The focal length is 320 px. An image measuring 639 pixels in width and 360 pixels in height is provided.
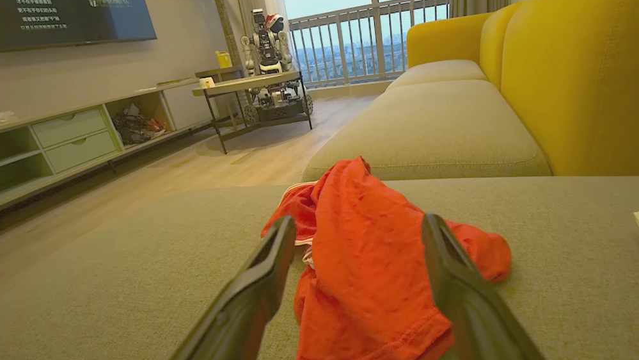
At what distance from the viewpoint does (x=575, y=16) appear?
0.531m

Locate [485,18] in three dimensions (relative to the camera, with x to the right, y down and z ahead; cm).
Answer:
(129.9, -126.4, 239.6)

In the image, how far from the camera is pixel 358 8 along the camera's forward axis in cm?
379.0

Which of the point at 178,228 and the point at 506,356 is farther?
the point at 178,228

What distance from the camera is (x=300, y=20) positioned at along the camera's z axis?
4113 millimetres

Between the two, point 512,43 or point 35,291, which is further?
point 512,43

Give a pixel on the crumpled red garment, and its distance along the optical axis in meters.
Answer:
(365, 299), 0.227 meters

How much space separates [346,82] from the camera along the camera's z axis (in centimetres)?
417.4

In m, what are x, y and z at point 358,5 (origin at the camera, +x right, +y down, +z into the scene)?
(0.466, -2.060, 3.804)

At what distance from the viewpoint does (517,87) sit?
0.979 metres

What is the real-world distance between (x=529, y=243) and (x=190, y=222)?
0.448 m

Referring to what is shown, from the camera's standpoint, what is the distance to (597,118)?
0.481 metres

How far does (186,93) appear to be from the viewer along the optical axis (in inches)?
109.57

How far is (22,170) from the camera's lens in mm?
1965

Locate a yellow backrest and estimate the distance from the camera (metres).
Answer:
(634, 56), 0.424 metres

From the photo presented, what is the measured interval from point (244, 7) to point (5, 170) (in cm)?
298.7

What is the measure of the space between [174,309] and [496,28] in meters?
1.845

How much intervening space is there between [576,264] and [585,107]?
393mm

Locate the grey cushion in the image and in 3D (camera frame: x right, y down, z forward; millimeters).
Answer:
(135,299), at (-196, 128, 348)

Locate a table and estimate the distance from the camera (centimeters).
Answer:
[251, 86], 222.0 centimeters

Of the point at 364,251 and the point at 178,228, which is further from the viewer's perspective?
the point at 178,228
